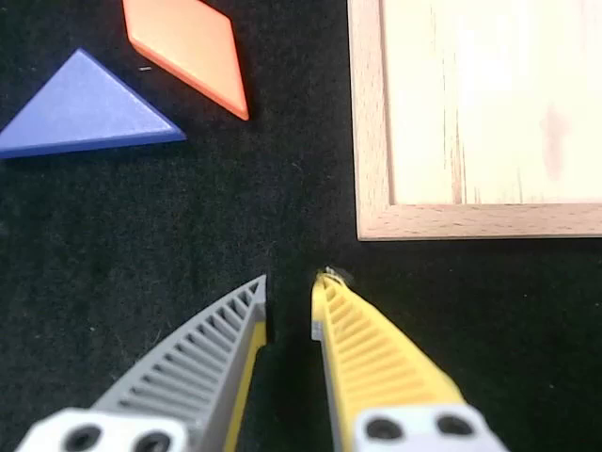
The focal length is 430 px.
nearer the camera, pixel (535, 283) or pixel (356, 320) = pixel (356, 320)
est. distance pixel (138, 410) to pixel (415, 251) (inches) = 3.7
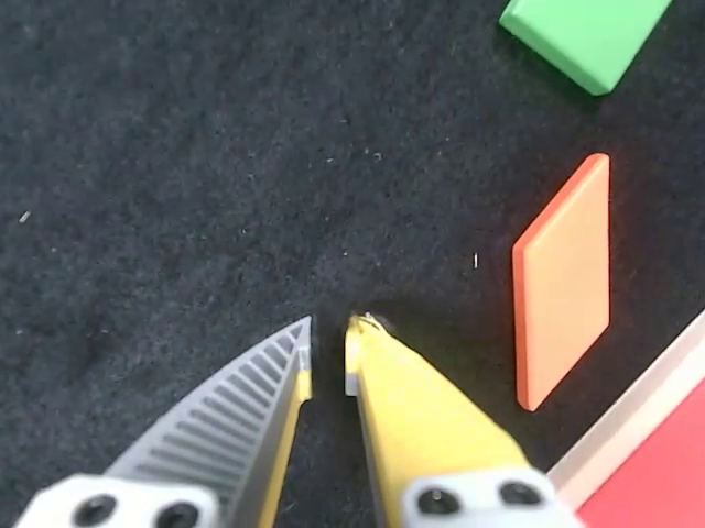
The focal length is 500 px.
est. distance pixel (517, 300) to pixel (311, 241) (inches) = 2.4
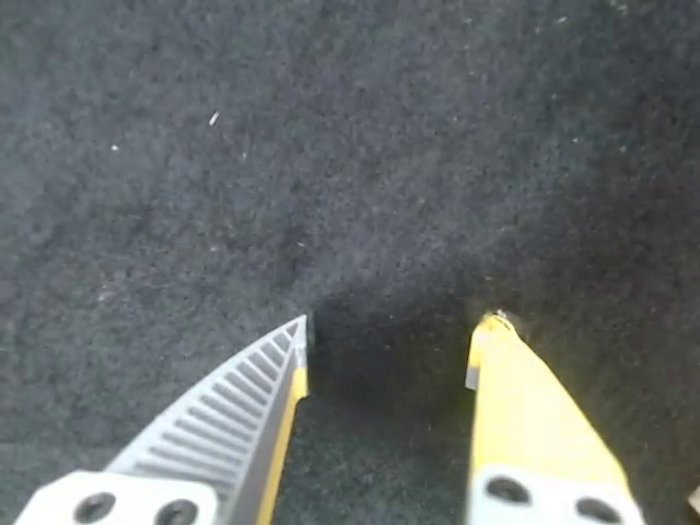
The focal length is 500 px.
est. distance pixel (234, 339) to pixel (454, 490) (inches) = 2.9
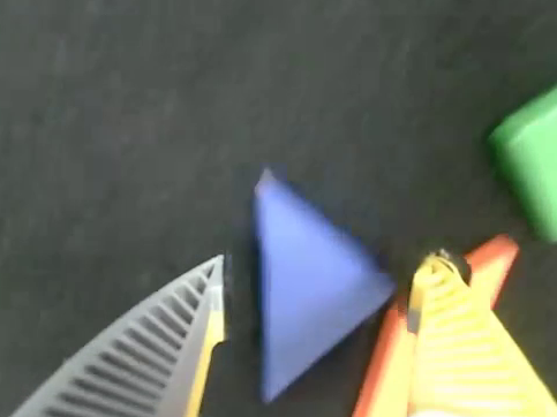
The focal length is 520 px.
est. distance pixel (281, 376) to pixel (238, 92) (inches) = 3.0
